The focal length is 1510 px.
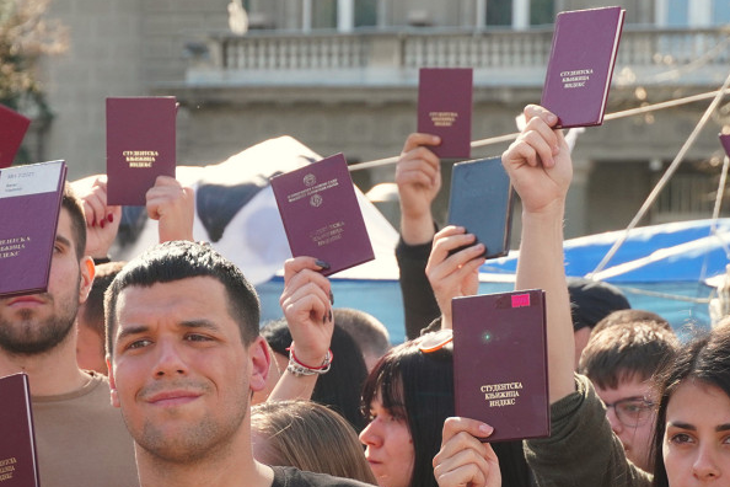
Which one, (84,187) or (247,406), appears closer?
(247,406)

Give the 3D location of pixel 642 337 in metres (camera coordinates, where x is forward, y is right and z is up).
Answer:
(4.01, 0.74, -0.25)

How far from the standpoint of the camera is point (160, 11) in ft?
73.2

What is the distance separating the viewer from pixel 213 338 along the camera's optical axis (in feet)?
8.53

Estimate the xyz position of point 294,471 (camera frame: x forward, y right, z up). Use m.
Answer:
(2.61, -0.12, -0.39)

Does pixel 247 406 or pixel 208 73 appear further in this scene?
pixel 208 73

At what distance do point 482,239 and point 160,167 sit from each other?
39.1 inches

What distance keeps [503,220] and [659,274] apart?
407 cm

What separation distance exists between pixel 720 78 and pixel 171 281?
16.2 m

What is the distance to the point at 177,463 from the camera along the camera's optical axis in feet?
8.12

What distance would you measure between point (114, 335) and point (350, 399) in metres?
1.74

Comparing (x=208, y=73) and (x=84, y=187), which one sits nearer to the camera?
(x=84, y=187)

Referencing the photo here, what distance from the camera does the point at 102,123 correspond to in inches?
864

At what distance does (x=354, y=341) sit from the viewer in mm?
4654

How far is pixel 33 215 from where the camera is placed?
282 centimetres

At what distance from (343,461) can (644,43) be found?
1742 cm

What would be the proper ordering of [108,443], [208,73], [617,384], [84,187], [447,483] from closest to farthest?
1. [447,483]
2. [108,443]
3. [617,384]
4. [84,187]
5. [208,73]

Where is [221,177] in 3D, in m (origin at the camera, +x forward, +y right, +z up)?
(6.67, -0.62, 0.28)

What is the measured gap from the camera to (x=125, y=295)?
8.76 feet

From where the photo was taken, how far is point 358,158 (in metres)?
20.9

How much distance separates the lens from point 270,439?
10.4 feet

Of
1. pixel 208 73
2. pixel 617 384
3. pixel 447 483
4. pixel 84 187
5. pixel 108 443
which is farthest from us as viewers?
pixel 208 73

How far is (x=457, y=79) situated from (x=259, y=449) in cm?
134
